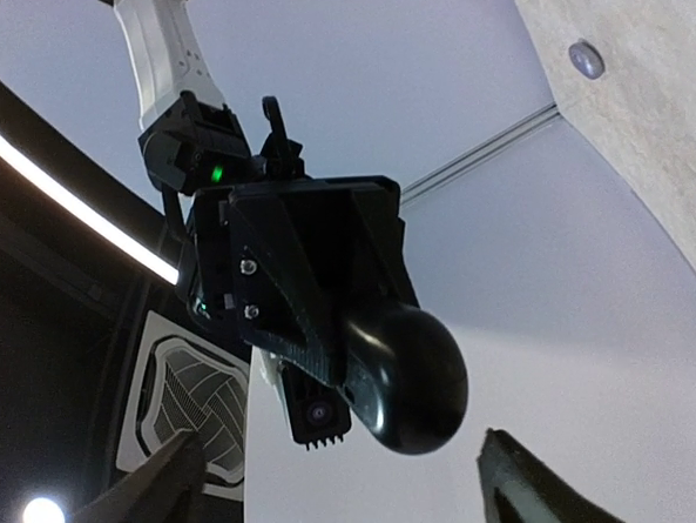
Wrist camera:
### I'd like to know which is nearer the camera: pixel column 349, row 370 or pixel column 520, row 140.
Between pixel column 349, row 370 and pixel column 520, row 140, the one that comes first in depth is pixel column 349, row 370.

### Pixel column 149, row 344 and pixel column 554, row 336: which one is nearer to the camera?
Of pixel column 149, row 344 and pixel column 554, row 336, the shallower in depth is pixel column 554, row 336.

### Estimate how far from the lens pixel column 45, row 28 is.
Pixel column 45, row 28 is at a depth of 55.1 cm.

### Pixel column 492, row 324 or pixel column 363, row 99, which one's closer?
Weighing pixel column 363, row 99 against pixel column 492, row 324 for camera distance, the nearer is pixel column 492, row 324.

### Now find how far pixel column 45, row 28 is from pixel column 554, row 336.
Pixel column 554, row 336 and pixel column 45, row 28 sit about 111.4 cm from each other.

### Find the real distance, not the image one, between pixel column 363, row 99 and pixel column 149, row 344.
The distance separating pixel column 363, row 99 and pixel column 149, row 344 is roughly 187.3 cm.

